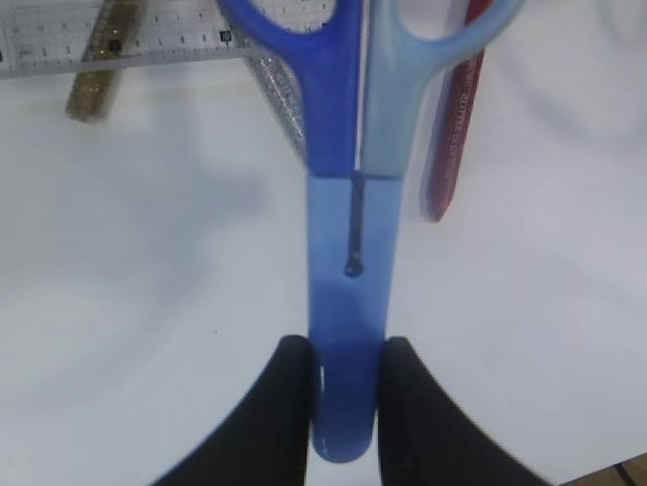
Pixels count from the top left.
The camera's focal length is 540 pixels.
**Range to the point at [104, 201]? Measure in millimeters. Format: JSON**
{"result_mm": 263}

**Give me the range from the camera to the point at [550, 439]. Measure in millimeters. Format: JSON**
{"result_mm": 305}

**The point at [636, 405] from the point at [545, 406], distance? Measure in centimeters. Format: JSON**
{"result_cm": 5.8}

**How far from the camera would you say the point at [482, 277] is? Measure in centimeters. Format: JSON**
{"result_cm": 29.6}

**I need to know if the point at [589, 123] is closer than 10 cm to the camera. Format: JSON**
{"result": false}

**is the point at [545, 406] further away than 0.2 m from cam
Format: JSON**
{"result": true}

